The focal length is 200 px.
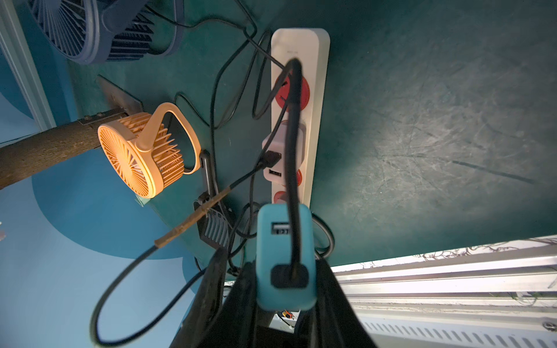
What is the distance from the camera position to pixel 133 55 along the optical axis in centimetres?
25.2

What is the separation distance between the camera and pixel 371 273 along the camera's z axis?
0.283 m

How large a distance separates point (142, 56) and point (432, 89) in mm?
340

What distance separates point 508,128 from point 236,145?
28.1cm

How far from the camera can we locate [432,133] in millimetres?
169

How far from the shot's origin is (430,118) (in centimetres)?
16.5

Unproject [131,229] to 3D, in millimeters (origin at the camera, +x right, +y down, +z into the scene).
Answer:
(-519, 215, 687)

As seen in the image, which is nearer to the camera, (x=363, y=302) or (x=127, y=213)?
(x=363, y=302)

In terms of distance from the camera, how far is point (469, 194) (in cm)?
17.7

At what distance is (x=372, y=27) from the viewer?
15.7cm

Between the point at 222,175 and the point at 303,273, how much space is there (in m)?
0.298

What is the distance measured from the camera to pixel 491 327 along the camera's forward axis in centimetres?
22.6

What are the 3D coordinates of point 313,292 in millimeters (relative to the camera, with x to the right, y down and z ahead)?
(14, 48, 79)

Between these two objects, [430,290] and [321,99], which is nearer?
[321,99]

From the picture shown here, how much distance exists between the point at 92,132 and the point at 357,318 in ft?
1.730

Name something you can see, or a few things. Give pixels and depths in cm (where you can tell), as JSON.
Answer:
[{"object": "free red socket", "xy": [305, 90]}, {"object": "blue adapter", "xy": [283, 241], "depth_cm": 8.6}]

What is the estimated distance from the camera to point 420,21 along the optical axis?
0.142 meters

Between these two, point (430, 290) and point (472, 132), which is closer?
point (472, 132)
